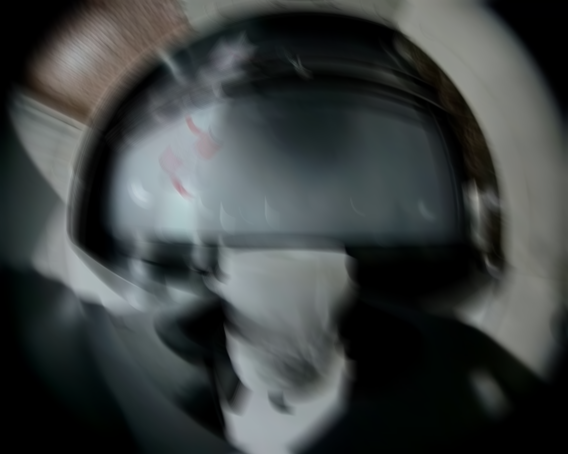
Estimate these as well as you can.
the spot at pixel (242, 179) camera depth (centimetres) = 42.6
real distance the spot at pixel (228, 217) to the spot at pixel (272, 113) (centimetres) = 43.5
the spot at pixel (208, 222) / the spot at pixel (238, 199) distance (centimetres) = 13.7
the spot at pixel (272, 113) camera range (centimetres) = 42.6
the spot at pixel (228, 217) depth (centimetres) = 42.6
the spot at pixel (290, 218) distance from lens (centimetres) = 40.5
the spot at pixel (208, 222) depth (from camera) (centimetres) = 43.3
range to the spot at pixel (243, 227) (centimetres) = 41.9
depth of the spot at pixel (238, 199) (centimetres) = 42.5
